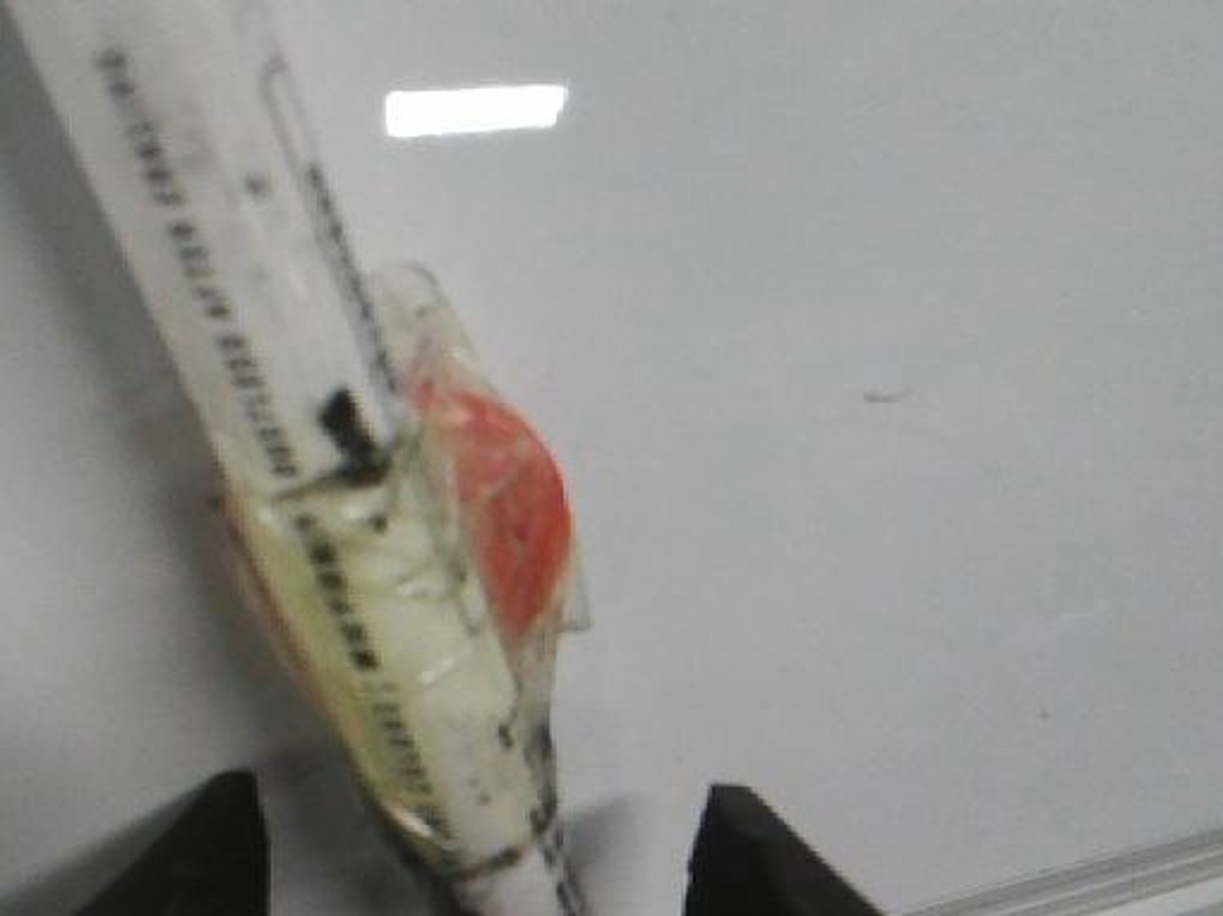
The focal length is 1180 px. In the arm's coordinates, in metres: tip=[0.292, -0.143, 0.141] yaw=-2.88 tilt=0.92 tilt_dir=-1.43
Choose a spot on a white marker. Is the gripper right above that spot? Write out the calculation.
White marker: pixel (411, 672)
Spot straight below the gripper: (476, 863)
Error right in the image ≈ -0.011 m
Error up in the image ≈ 0.005 m
Image right, in the arm's axes = (cos(yaw), sin(yaw)) = (cos(-2.88), sin(-2.88)) = (-0.966, -0.259)
Image up, in the arm's axes = (-sin(yaw), cos(yaw)) = (0.259, -0.966)
Move = error right * image right + error up * image up = -0.011 * (-0.966, -0.259) + 0.005 * (0.259, -0.966) = (0.012, -0.002) m
Goal = tip + move = (0.292, -0.143) + (0.012, -0.002) = (0.304, -0.145) m
Distance to move = sqrt(0.012^2 + (-0.002)^2) = 0.012 m
Lined up (within 0.02 m)? 0.012 < 0.02, so yes
